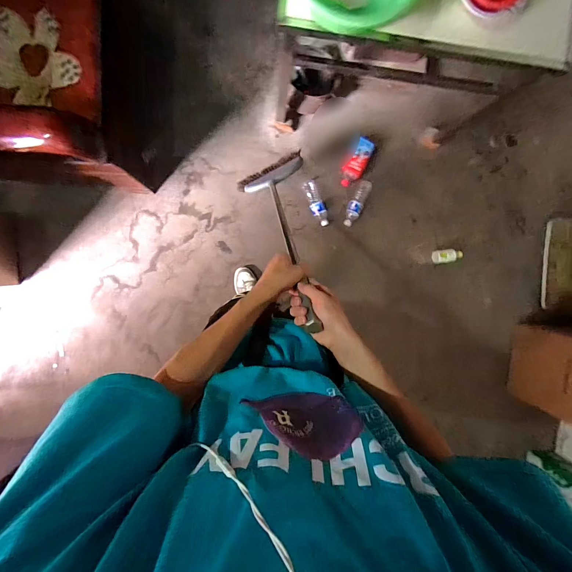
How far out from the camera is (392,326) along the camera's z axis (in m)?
1.620

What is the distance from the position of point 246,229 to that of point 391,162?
0.795 meters

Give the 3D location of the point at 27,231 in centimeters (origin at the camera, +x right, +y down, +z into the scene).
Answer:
(-108.5, -22.9, 122.2)

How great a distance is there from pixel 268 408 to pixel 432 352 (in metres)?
1.654

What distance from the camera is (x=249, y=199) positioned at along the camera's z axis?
52.38 inches

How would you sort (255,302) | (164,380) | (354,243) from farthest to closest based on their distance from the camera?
(354,243), (255,302), (164,380)

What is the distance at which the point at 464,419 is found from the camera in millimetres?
1649

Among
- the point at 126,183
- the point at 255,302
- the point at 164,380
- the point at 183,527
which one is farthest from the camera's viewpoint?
the point at 126,183

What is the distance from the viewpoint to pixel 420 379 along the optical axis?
5.148ft

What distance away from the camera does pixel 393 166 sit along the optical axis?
144.7 centimetres

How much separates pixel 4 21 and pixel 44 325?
1.112 meters

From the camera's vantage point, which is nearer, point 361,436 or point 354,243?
point 361,436

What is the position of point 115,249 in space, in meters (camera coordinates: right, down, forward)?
(-0.757, -0.162, 1.295)

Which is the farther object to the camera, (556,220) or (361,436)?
(556,220)

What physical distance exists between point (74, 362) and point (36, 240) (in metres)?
0.557

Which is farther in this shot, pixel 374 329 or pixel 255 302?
pixel 374 329

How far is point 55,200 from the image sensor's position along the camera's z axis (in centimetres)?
121.6

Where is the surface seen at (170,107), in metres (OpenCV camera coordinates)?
(-0.489, -0.757, 1.234)

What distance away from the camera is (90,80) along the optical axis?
0.905 meters

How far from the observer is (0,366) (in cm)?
138.8

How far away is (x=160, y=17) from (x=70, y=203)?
81.7 cm

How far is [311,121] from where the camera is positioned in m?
1.345

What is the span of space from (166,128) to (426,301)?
150.5cm
